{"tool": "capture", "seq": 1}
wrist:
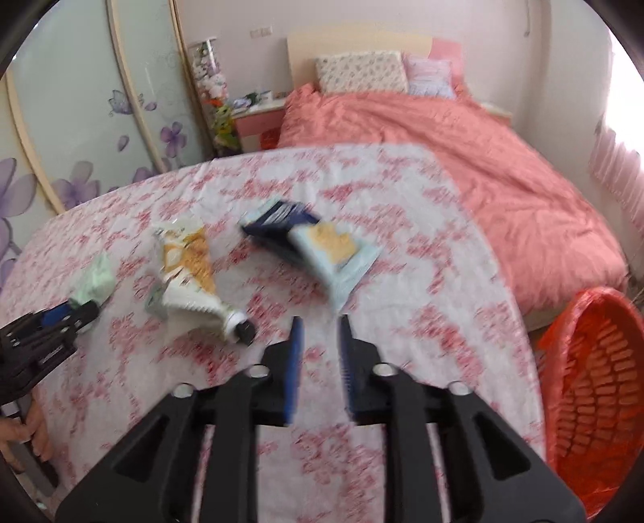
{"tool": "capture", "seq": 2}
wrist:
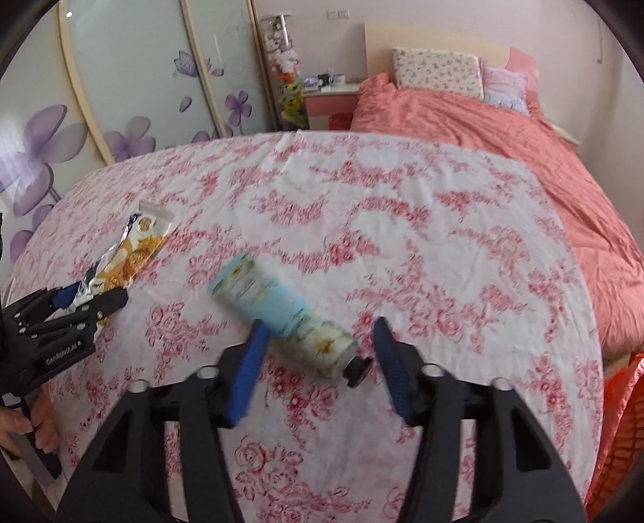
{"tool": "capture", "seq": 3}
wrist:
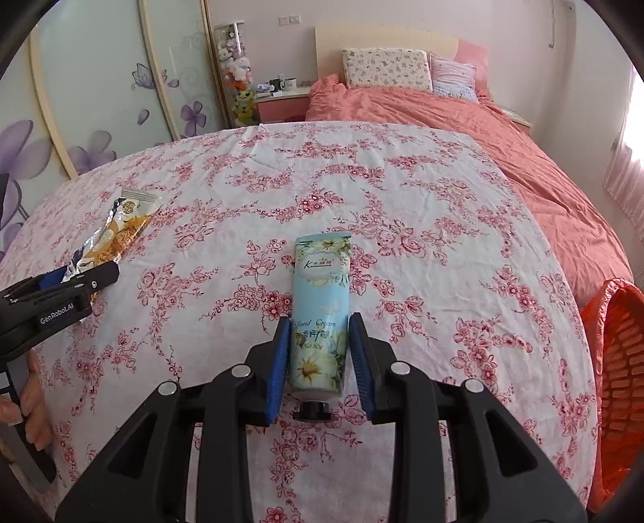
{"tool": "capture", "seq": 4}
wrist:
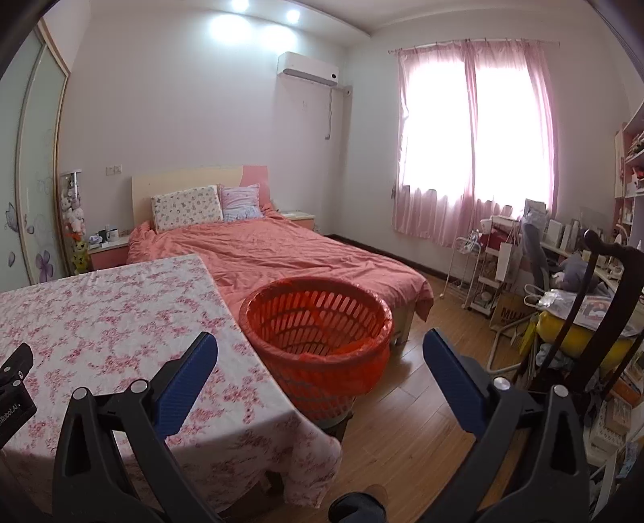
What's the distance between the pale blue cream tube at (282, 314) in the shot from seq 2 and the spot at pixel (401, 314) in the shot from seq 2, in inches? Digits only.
2.7
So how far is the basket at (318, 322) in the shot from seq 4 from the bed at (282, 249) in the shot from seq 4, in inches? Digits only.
41.0
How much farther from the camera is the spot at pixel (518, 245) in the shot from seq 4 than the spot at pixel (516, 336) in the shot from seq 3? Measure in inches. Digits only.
50.9
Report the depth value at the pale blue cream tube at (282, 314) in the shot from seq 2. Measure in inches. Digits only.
4.9
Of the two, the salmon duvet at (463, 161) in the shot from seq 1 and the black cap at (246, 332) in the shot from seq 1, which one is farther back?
salmon duvet
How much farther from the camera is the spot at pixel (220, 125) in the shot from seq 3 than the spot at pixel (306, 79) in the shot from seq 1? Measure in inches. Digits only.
10.8
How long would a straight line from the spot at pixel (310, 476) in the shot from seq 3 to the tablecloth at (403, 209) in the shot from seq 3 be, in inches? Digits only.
7.5
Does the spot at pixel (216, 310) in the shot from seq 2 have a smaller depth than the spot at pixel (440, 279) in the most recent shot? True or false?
true
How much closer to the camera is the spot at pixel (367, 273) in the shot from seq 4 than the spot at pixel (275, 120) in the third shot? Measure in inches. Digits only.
15.7
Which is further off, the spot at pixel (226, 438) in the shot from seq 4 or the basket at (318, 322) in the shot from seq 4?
basket at (318, 322) in the shot from seq 4
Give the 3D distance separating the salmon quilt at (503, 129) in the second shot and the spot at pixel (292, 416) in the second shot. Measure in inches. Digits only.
61.5
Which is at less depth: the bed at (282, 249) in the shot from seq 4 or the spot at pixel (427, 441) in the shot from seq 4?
spot at pixel (427, 441) in the shot from seq 4
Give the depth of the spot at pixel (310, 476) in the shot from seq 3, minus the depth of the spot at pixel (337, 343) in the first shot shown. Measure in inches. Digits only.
-2.8
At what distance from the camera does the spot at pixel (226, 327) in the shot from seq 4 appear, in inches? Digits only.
14.0
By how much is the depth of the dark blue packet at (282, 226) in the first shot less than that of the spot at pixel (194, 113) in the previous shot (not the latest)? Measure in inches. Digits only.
48.1
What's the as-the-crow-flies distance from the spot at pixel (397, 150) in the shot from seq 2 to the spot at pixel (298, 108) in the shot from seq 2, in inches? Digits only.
75.8
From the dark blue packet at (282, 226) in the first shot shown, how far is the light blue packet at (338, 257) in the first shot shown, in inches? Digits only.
2.0
